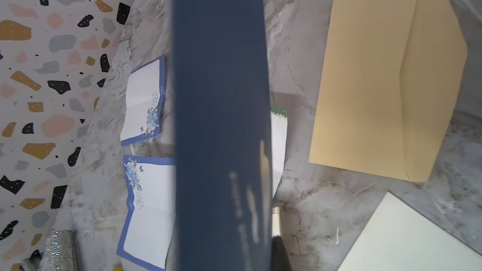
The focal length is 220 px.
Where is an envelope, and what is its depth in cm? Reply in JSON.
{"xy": [397, 49], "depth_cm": 26.2}
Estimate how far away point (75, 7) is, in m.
0.559
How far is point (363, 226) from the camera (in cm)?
23.7
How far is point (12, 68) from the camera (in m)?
0.487
